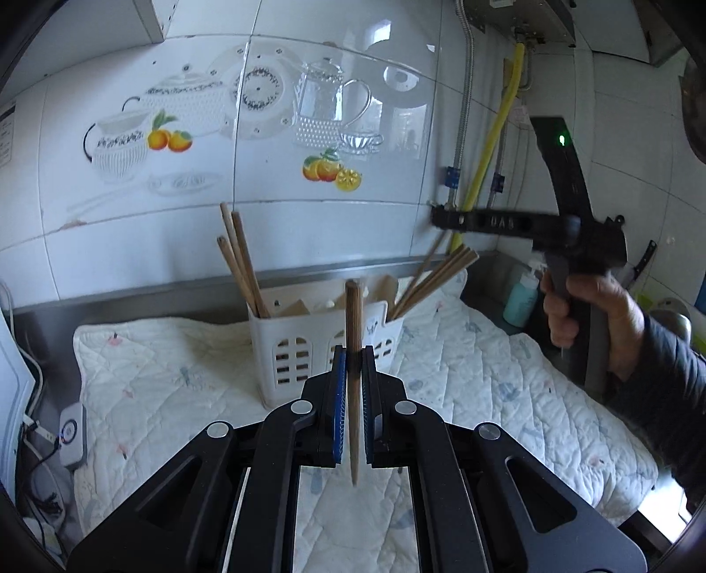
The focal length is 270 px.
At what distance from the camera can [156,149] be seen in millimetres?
246

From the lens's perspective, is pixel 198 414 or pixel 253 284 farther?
pixel 198 414

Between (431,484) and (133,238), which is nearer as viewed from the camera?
(431,484)

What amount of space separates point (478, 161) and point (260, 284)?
1.699 feet

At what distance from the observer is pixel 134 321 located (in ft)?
0.961

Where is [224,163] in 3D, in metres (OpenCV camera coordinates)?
(-0.174, -0.161, 0.306)

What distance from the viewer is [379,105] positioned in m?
0.365

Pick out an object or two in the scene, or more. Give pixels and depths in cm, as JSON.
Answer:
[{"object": "holder", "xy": [283, 348], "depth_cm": 26.8}, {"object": "padded bench", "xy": [486, 375], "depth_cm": 39.9}]

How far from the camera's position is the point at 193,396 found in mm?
292

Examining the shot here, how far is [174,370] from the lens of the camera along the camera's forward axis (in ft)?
1.055

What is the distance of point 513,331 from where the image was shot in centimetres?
54.8

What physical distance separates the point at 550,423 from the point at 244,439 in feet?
1.423

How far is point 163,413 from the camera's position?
0.254 m

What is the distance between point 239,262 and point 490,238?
64.6 centimetres

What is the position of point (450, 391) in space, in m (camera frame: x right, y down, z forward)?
(0.141, 0.159, 0.366)

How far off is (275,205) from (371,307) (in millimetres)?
206

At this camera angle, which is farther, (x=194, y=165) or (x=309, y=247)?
(x=309, y=247)

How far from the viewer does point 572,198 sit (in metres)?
0.130
